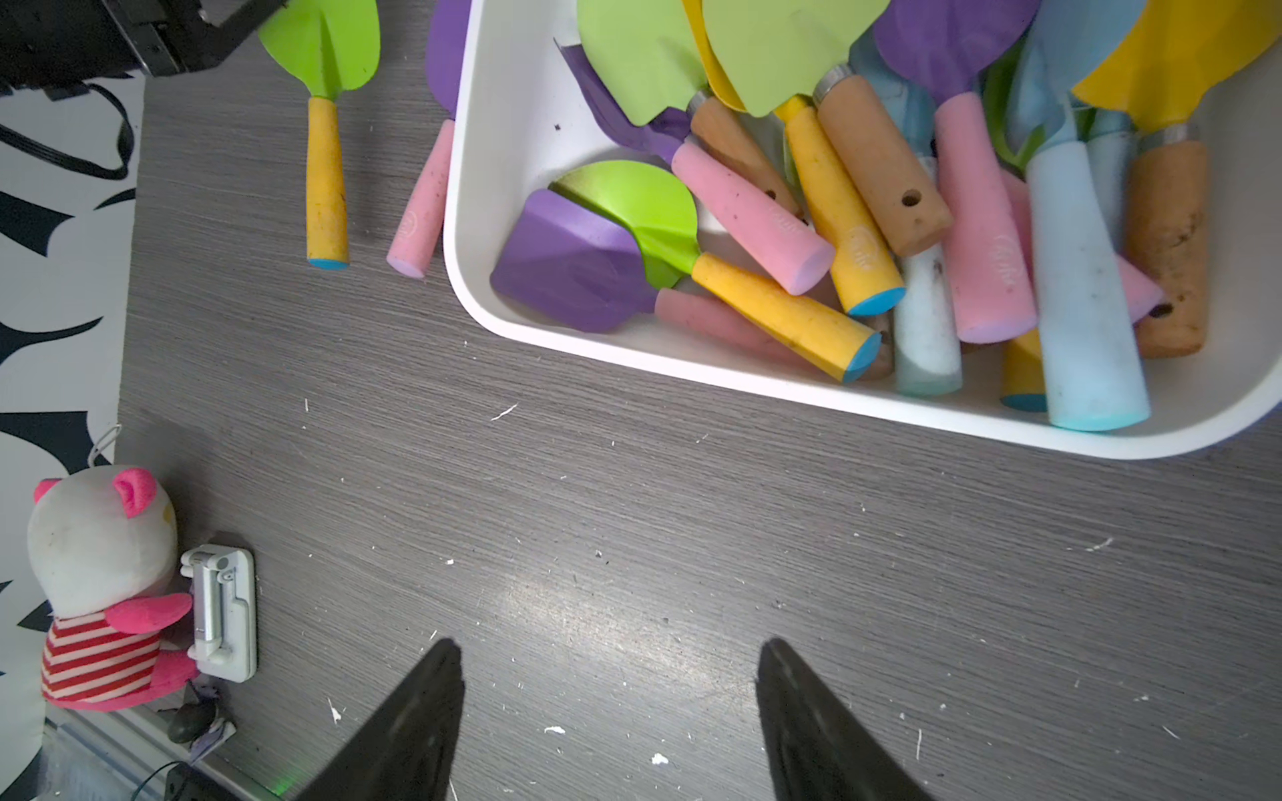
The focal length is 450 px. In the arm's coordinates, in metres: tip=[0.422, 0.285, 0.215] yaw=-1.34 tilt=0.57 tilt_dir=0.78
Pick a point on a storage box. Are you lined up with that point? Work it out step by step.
Storage box: pixel (527, 135)
Going straight down, the gripper lands at: (718, 495)
Error right in the image ≈ -0.108 m
Error up in the image ≈ 0.202 m
Image right, in the arm's axes = (cos(yaw), sin(yaw)) = (cos(-1.34), sin(-1.34)) = (0.229, -0.973)
Image up, in the arm's axes = (-sin(yaw), cos(yaw)) = (0.973, 0.229)
Move = error right × image right + error up × image up = -0.108 × (0.229, -0.973) + 0.202 × (0.973, 0.229) = (0.172, 0.151) m
Target = tip + move = (0.422, 0.285) + (0.172, 0.151) = (0.594, 0.436) m
Distance to move = √(0.172² + 0.151²) = 0.229 m
Lined up (within 0.02 m)? 0.229 ≥ 0.02, so no
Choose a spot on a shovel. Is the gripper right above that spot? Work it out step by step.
Shovel: pixel (318, 37)
Going straight down, the gripper lands at: (718, 495)
Error right in the image ≈ -0.246 m
Error up in the image ≈ 0.272 m
Image right, in the arm's axes = (cos(yaw), sin(yaw)) = (cos(-1.34), sin(-1.34)) = (0.229, -0.973)
Image up, in the arm's axes = (-sin(yaw), cos(yaw)) = (0.973, 0.229)
Move = error right × image right + error up × image up = -0.246 × (0.229, -0.973) + 0.272 × (0.973, 0.229) = (0.208, 0.302) m
Target = tip + move = (0.422, 0.285) + (0.208, 0.302) = (0.630, 0.587) m
Distance to move = √(0.208² + 0.302²) = 0.367 m
Lined up (within 0.02 m)? 0.367 ≥ 0.02, so no
